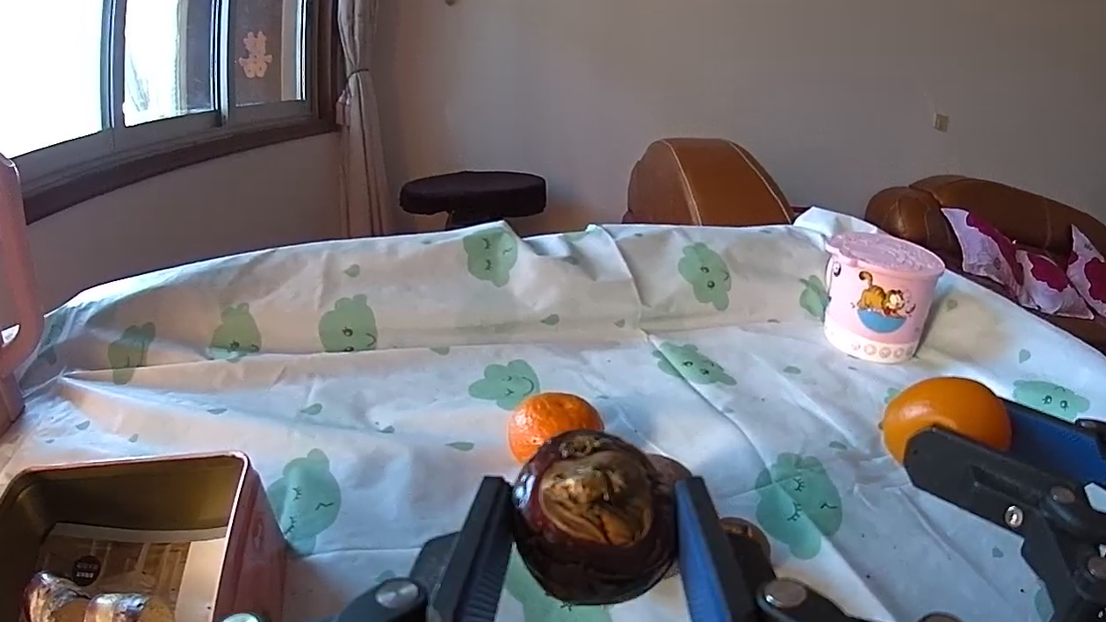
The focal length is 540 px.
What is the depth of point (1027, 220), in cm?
205.4
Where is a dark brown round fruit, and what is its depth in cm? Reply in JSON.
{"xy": [595, 509], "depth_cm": 10.3}
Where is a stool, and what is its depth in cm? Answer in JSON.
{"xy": [473, 197], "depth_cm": 193.5}
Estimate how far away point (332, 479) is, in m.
0.237
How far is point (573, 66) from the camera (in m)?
2.178
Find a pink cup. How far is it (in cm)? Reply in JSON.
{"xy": [882, 280], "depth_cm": 35.4}
